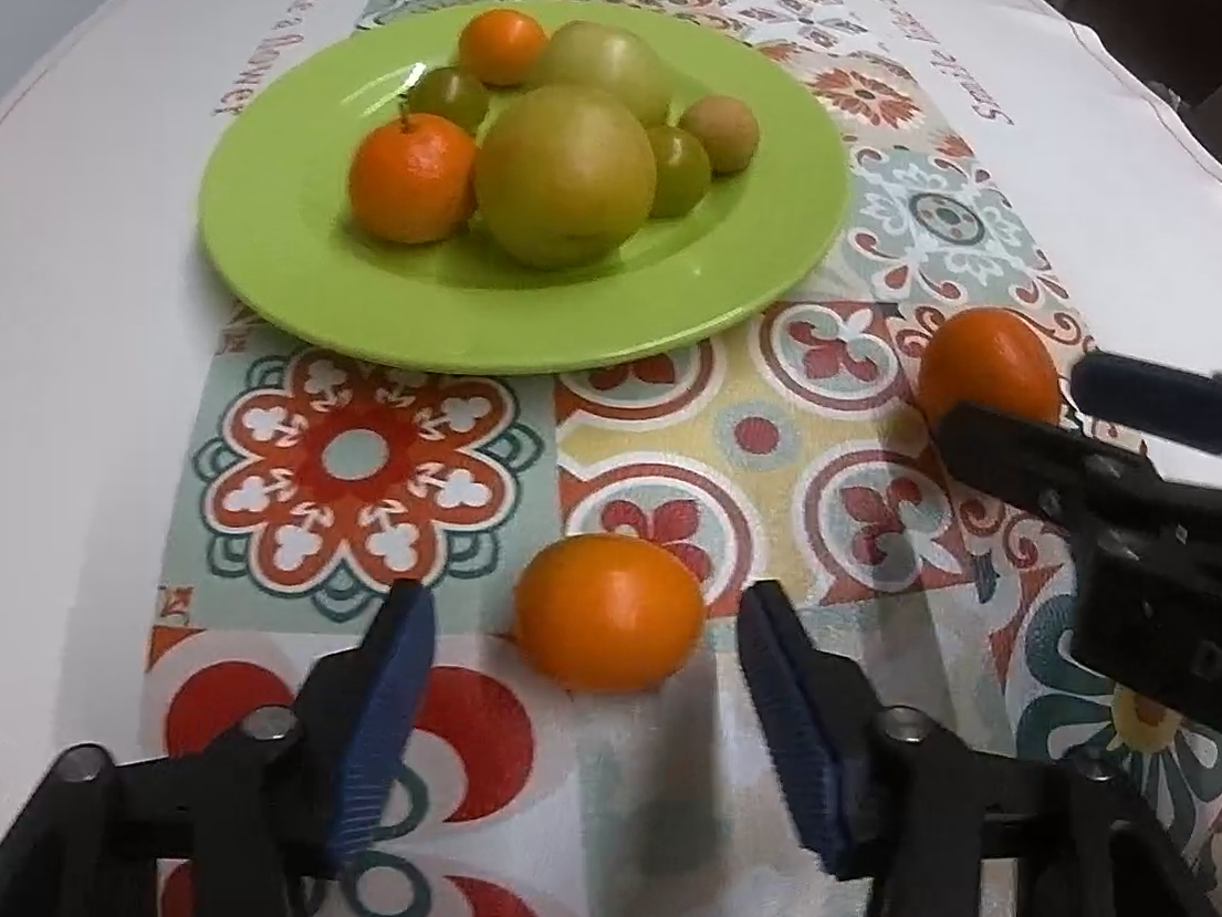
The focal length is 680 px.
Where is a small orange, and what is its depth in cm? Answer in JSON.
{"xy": [606, 608], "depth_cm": 11.3}
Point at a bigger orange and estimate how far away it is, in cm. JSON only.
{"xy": [985, 365], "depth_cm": 14.0}
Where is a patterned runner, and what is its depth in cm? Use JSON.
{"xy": [359, 467], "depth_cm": 15.7}
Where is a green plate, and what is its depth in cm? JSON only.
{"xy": [261, 245], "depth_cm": 17.7}
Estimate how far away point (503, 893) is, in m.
0.106
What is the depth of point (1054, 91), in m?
0.314
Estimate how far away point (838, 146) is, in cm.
20.4
